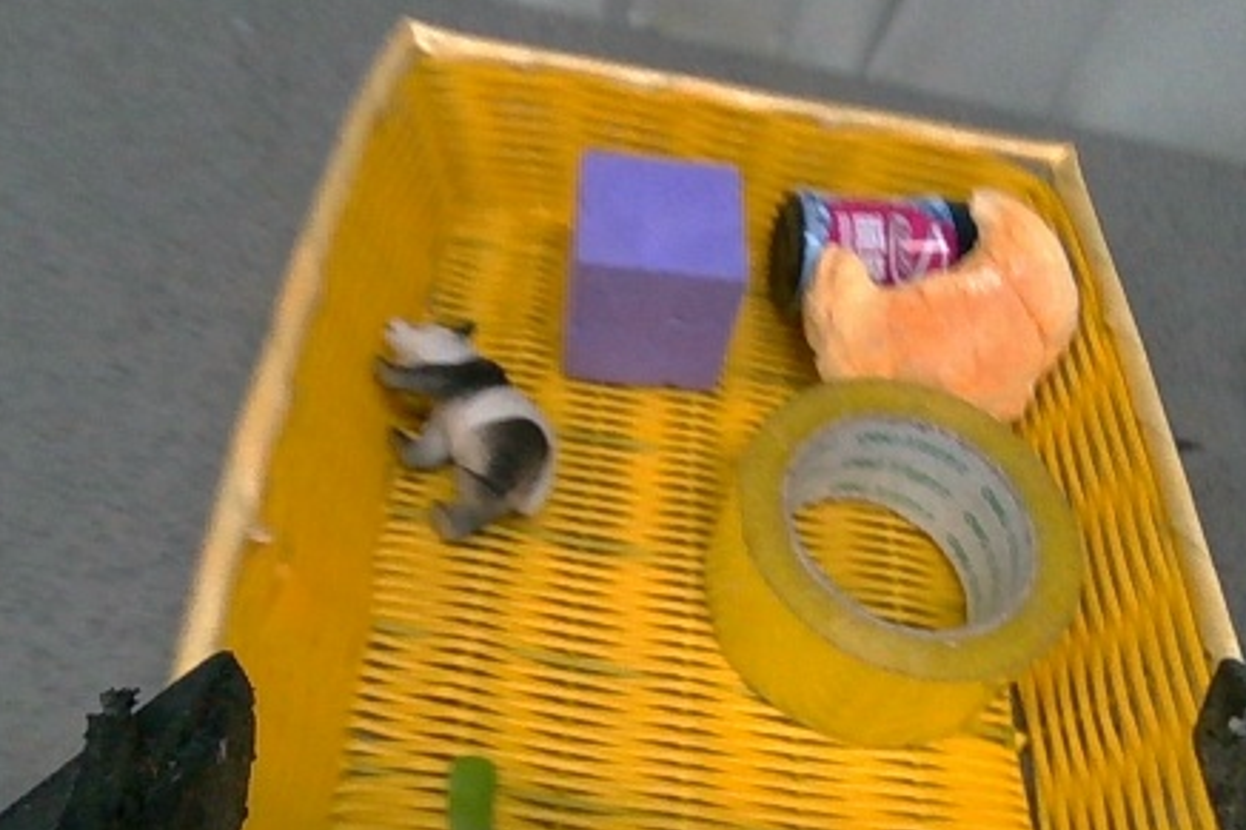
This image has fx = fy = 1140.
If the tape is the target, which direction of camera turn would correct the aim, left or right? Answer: Right
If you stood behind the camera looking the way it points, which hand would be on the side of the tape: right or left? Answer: Right
